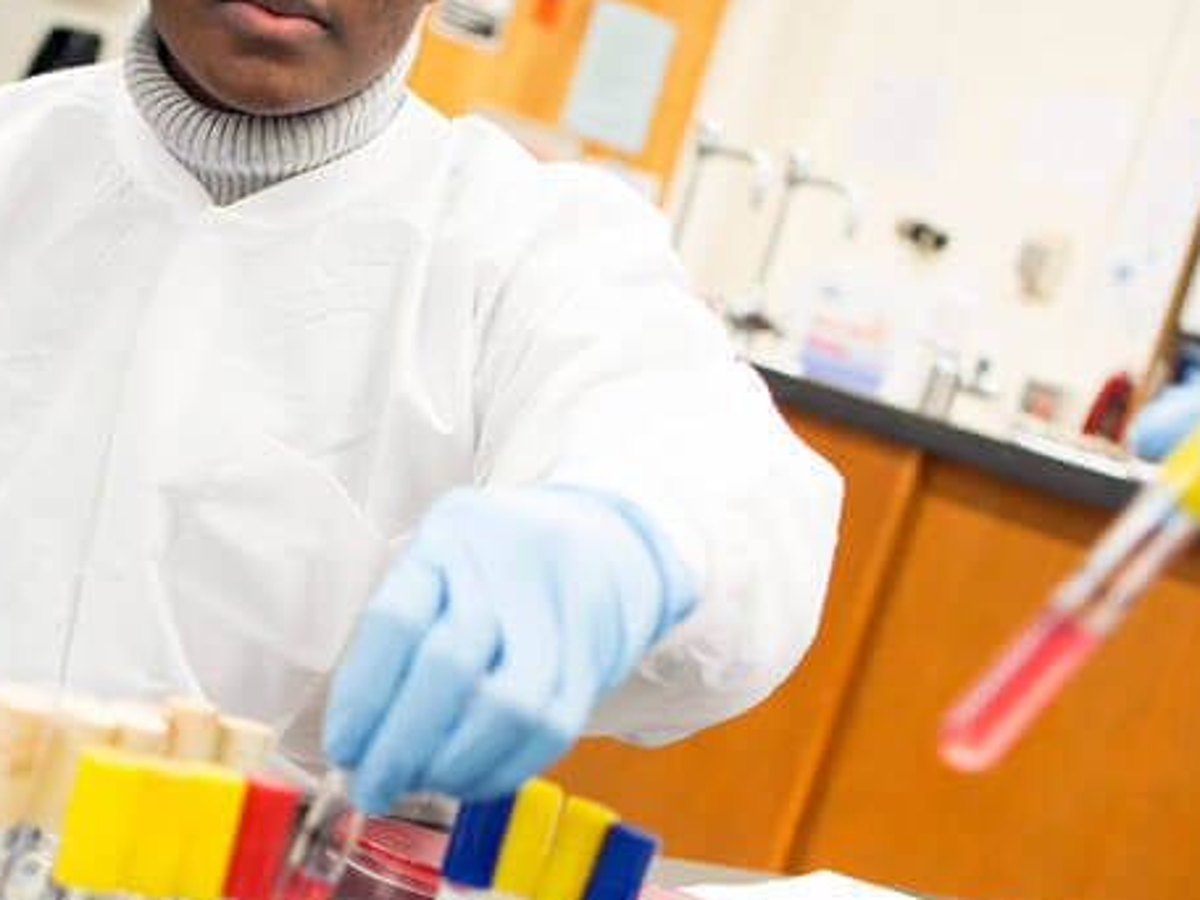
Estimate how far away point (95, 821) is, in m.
0.79
